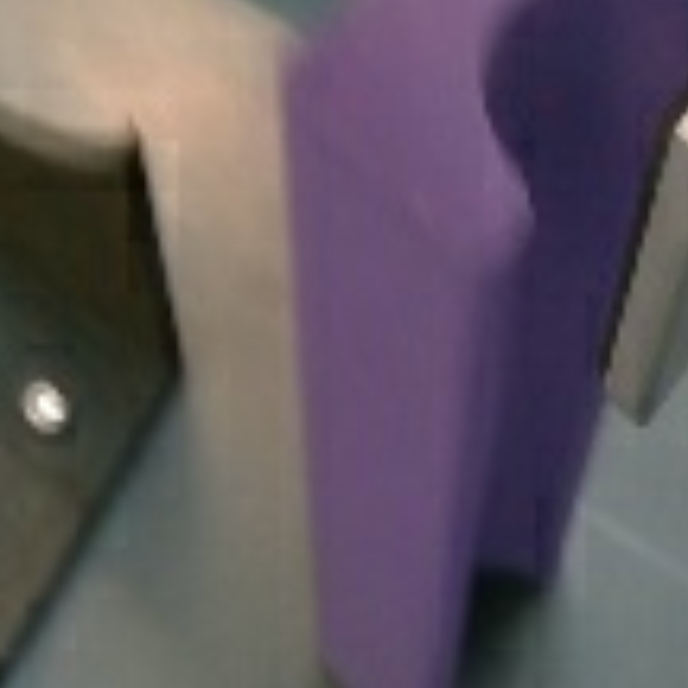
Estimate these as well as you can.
1. I'd like the distance from the camera to the surface at (x=130, y=519). Answer in cm. Reply in plain English.
Approximately 26.5 cm.
2. How far does the surface at (x=582, y=105) lie from the point of view of this shot? Answer in cm. Reply in plain English.
Roughly 15.6 cm from the viewpoint.
3. Roughly how far is the surface at (x=9, y=289) from the surface at (x=162, y=480) in the actual scene? Answer in cm. Reply in plain English.
My estimate is 6.4 cm.
4. Would you say the surface at (x=410, y=232) or the surface at (x=162, y=480) is farther from the camera? Reply in plain English.
The surface at (x=162, y=480).
5. The surface at (x=9, y=289) or the surface at (x=582, y=353), which one's closer? Reply in plain English.
That would be the surface at (x=582, y=353).
